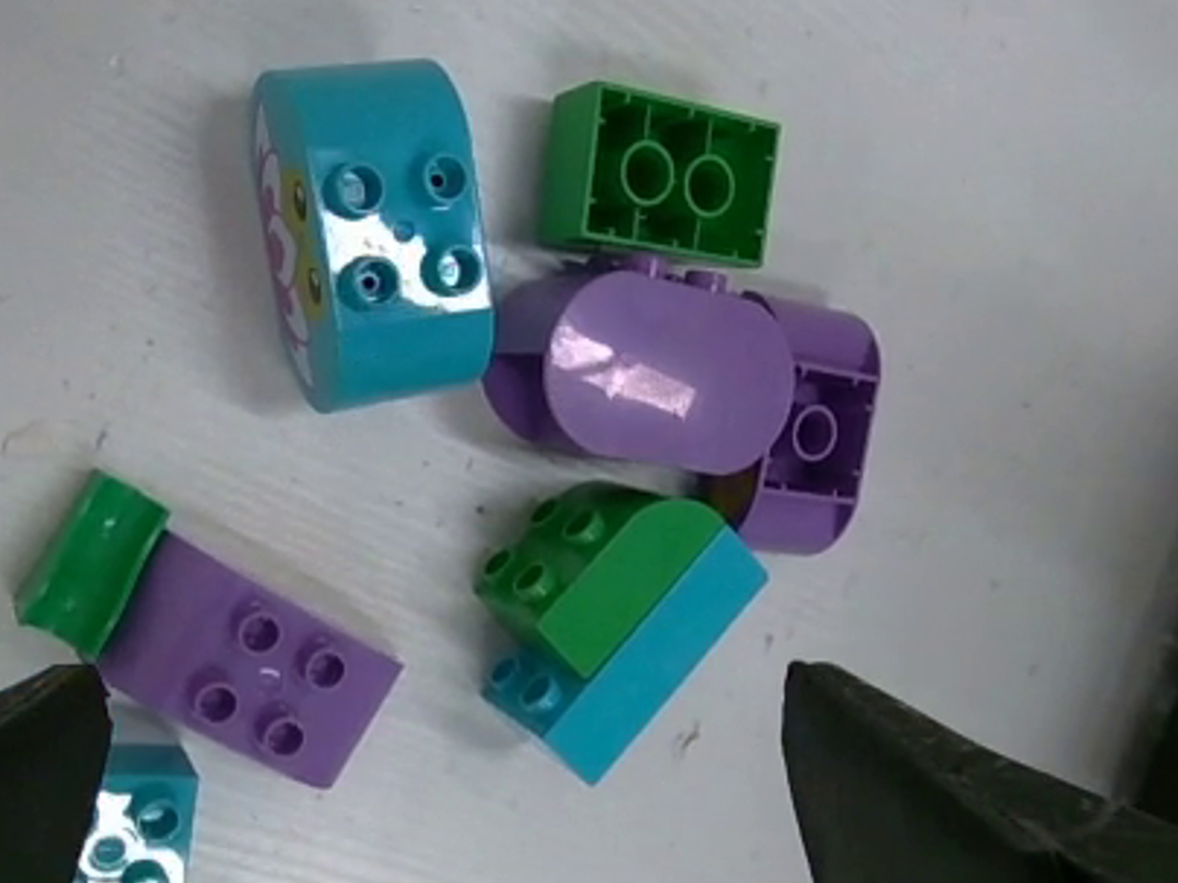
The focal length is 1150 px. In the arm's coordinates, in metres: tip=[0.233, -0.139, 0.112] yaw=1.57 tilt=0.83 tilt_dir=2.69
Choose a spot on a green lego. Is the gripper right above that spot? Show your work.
Green lego: pixel (651, 170)
Spot straight below the gripper: (266, 585)
Error right in the picture ≈ 0.087 m
Error up in the picture ≈ 0.084 m
Picture right, in the arm's axes = (cos(yaw), sin(yaw)) = (cos(1.57), sin(1.57)) = (0.001, 1.000)
Picture up, in the arm's axes = (-sin(yaw), cos(yaw)) = (-1.000, 0.001)
Move = error right · picture right + error up · picture up = 0.087 · (0.001, 1.000) + 0.084 · (-1.000, 0.001) = (-0.084, 0.087) m
Goal = tip + move = (0.233, -0.139) + (-0.084, 0.087) = (0.149, -0.052) m
Distance to move = √((-0.084)² + 0.087²) = 0.121 m
Lined up (within 0.02 m)? 0.121 ≥ 0.02, so no
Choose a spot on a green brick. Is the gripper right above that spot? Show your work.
Green brick: pixel (605, 549)
Spot straight below the gripper: (266, 585)
Error right in the picture ≈ 0.069 m
Error up in the picture ≈ 0.004 m
Picture right, in the arm's axes = (cos(yaw), sin(yaw)) = (cos(1.57), sin(1.57)) = (0.001, 1.000)
Picture up, in the arm's axes = (-sin(yaw), cos(yaw)) = (-1.000, 0.001)
Move = error right · picture right + error up · picture up = 0.069 · (0.001, 1.000) + 0.004 · (-1.000, 0.001) = (-0.004, 0.069) m
Goal = tip + move = (0.233, -0.139) + (-0.004, 0.069) = (0.229, -0.070) m
Distance to move = √((-0.004)² + 0.069²) = 0.069 m
Lined up (within 0.02 m)? 0.069 ≥ 0.02, so no
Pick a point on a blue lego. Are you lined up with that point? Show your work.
Blue lego: pixel (365, 176)
Spot straight below the gripper: (266, 585)
Error right in the picture ≈ 0.014 m
Error up in the picture ≈ 0.075 m
Picture right, in the arm's axes = (cos(yaw), sin(yaw)) = (cos(1.57), sin(1.57)) = (0.001, 1.000)
Picture up, in the arm's axes = (-sin(yaw), cos(yaw)) = (-1.000, 0.001)
Move = error right · picture right + error up · picture up = 0.014 · (0.001, 1.000) + 0.075 · (-1.000, 0.001) = (-0.075, 0.014) m
Goal = tip + move = (0.233, -0.139) + (-0.075, 0.014) = (0.158, -0.125) m
Distance to move = √((-0.075)² + 0.014²) = 0.076 m
Lined up (within 0.02 m)? 0.076 ≥ 0.02, so no
